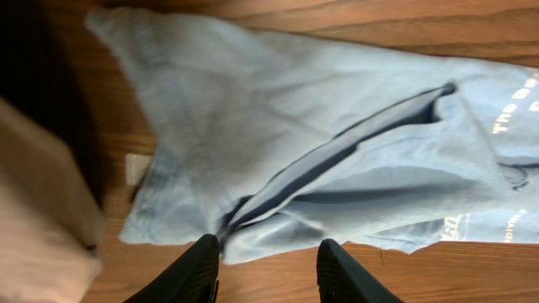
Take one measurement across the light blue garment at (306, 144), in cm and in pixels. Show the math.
Actual size ≈ 13.8 cm
Edge pixels: (293, 249), (321, 39)
Size in pixels = √((321 − 293)² + (249 − 39)²) = 212 px
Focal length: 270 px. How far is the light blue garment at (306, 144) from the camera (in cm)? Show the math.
Distance = focal length × actual size ÷ size in pixels = 270 × 13.8 ÷ 212 = 17.6 cm
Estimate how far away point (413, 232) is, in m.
0.229
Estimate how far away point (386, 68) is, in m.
0.165
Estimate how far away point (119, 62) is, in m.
0.150
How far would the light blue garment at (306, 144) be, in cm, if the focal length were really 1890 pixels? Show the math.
Distance = focal length × actual size ÷ size in pixels = 1890 × 13.8 ÷ 212 = 123.0 cm
